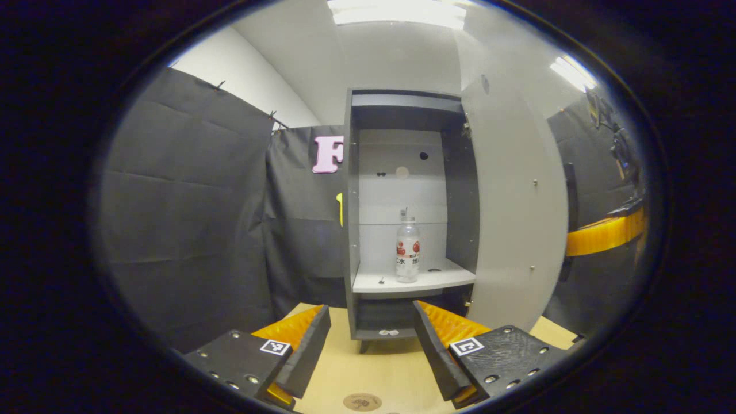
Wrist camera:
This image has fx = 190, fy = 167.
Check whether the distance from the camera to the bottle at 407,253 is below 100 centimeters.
Yes.
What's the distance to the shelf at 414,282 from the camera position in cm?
Roughly 47.1 centimeters.
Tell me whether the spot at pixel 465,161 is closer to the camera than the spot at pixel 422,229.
Yes.
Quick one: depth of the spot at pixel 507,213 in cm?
Roughly 32.2 centimeters.
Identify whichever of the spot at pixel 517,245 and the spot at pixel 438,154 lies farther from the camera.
The spot at pixel 438,154.
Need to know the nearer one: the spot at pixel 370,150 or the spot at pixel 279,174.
The spot at pixel 279,174.
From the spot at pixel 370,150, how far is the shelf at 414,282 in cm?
Roughly 58.4 centimeters.
